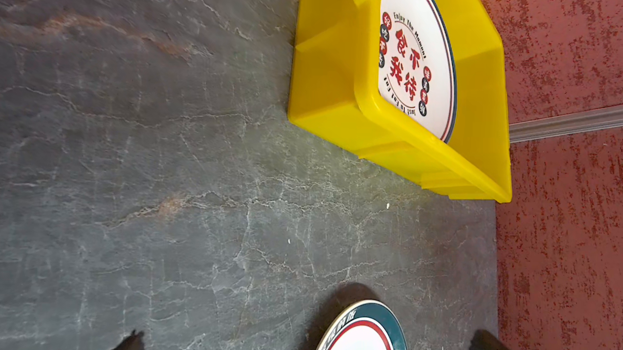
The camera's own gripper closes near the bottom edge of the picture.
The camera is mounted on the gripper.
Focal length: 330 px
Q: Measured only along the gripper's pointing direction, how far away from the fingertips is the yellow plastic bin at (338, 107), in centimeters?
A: Roughly 17.6 cm.
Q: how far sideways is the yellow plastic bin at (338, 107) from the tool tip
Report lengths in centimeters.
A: It comes to 2.3 cm right.
